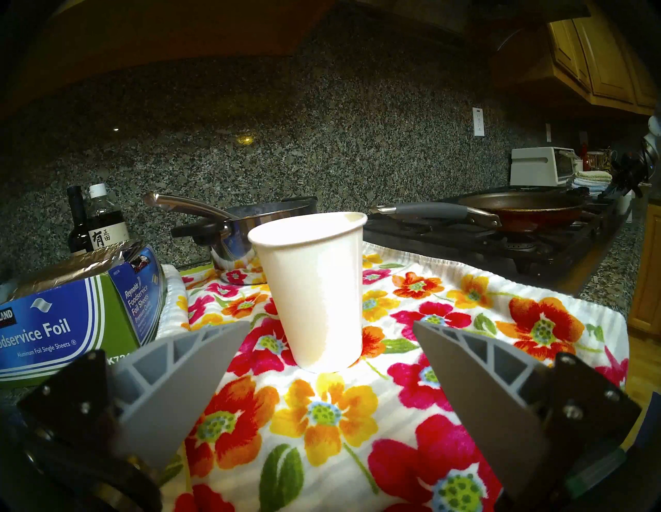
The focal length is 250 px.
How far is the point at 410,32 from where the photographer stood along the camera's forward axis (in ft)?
2.269

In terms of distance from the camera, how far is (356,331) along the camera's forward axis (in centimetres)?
18.4

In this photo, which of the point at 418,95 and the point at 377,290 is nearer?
the point at 377,290

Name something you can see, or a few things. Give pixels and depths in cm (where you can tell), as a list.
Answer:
- steel saucepan (232, 235): 35.0 cm
- foil box (71, 322)
- dark bottle (104, 222): 37.7 cm
- water cup (315, 289)
- flowered towel (406, 375): 17.0 cm

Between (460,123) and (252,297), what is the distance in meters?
0.973

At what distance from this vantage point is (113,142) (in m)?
0.434

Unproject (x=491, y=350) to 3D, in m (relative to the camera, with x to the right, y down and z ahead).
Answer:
(0.051, 0.030, 0.074)

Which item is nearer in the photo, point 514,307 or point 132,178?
point 514,307

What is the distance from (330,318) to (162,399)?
0.113 metres

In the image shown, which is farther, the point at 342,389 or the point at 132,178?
the point at 132,178

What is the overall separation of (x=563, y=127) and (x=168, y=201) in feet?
7.376

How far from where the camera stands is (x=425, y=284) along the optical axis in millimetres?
299

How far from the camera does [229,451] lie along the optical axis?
0.126 m

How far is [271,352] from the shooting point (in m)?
0.208

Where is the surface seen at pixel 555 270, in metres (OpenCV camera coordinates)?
(0.254, 0.015, 0.248)

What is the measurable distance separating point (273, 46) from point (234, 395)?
67.2 cm

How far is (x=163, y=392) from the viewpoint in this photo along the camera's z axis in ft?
0.202

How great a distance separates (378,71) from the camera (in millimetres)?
675
